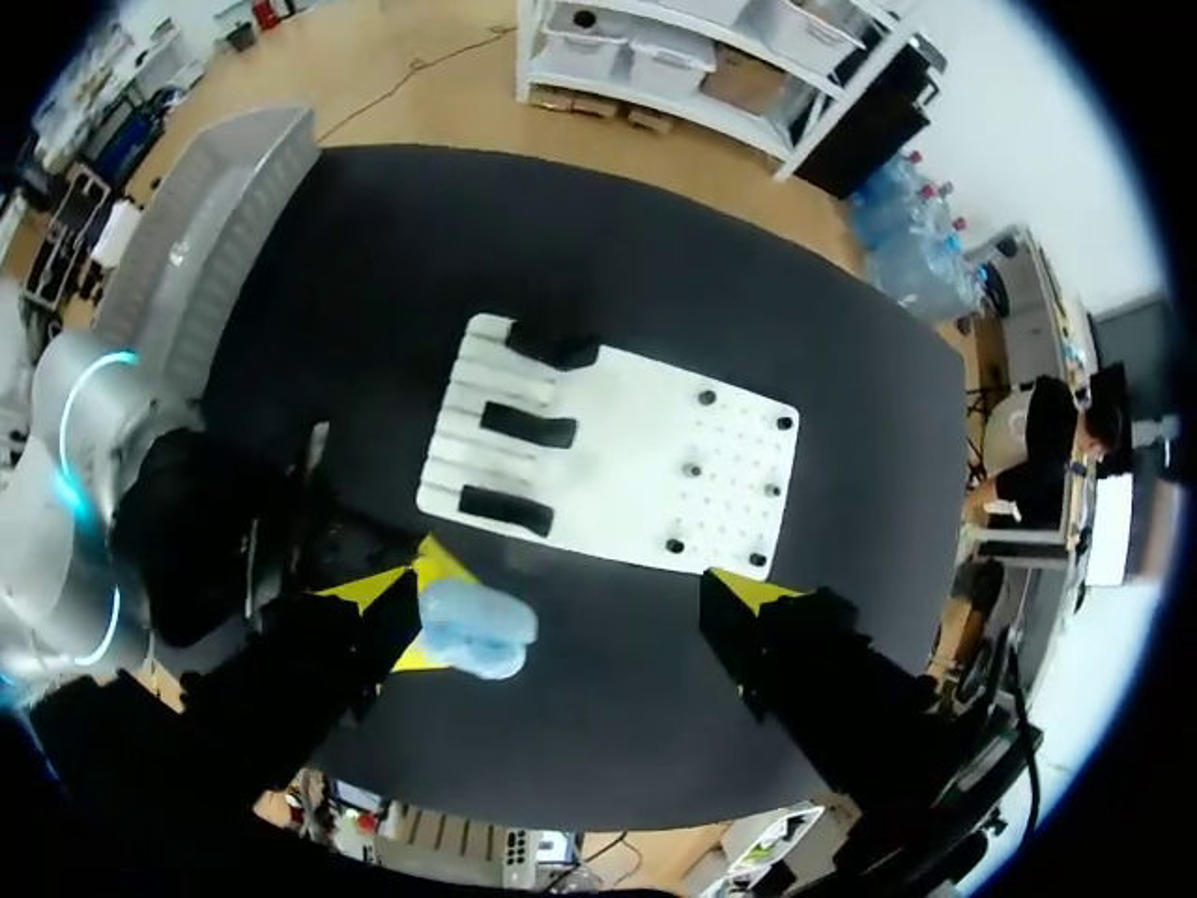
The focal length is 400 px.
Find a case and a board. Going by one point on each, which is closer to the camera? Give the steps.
Case: pixel (477, 629), depth ≈ 13.9 cm
Board: pixel (657, 470), depth ≈ 30.0 cm
Compare the depths: 13.9 < 30.0
Closer to the camera: case
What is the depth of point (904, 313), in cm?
36.6
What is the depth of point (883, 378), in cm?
34.6
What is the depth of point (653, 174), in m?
1.20
